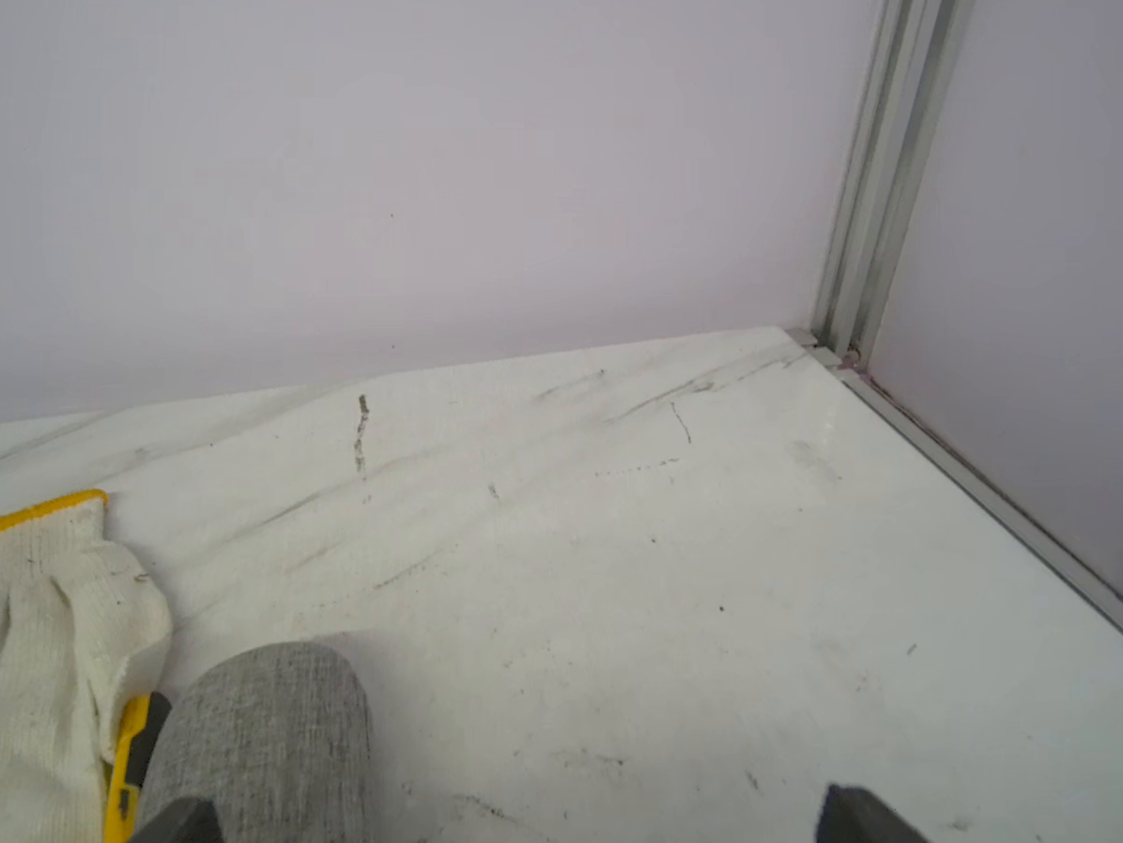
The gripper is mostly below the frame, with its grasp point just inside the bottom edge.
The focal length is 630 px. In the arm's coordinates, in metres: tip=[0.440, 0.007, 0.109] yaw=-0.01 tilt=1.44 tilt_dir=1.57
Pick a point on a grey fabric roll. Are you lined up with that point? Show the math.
Grey fabric roll: pixel (276, 797)
Going straight down, the gripper lands: below the picture
Gap right in the picture ≈ -0.059 m
Gap up in the picture ≈ 0.036 m
Picture right, in the arm's axes = (cos(yaw), sin(yaw)) = (cos(-0.01), sin(-0.01)) = (1.000, -0.010)
Picture up, in the arm's axes = (-sin(yaw), cos(yaw)) = (0.010, 1.000)
Move = gap right × picture right + gap up × picture up = -0.059 × (1.000, -0.010) + 0.036 × (0.010, 1.000) = (-0.059, 0.037) m
New position = tip + move = (0.440, 0.007) + (-0.059, 0.037) = (0.381, 0.044) m
Length of the move = √((-0.059)² + 0.037²) = 0.070 m
Lined up (within 0.02 m)? 0.070 ≥ 0.02, so no
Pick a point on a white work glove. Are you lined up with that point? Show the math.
White work glove: pixel (13, 698)
Going straight down, the gripper lands: below the picture
Gap right in the picture ≈ -0.168 m
Gap up in the picture ≈ 0.084 m
Picture right, in the arm's axes = (cos(yaw), sin(yaw)) = (cos(-0.01), sin(-0.01)) = (1.000, -0.010)
Picture up, in the arm's axes = (-sin(yaw), cos(yaw)) = (0.010, 1.000)
Move = gap right × picture right + gap up × picture up = -0.168 × (1.000, -0.010) + 0.084 × (0.010, 1.000) = (-0.167, 0.086) m
New position = tip + move = (0.440, 0.007) + (-0.167, 0.086) = (0.273, 0.093) m
Length of the move = √((-0.167)² + 0.086²) = 0.188 m
Lined up (within 0.02 m)? 0.188 ≥ 0.02, so no
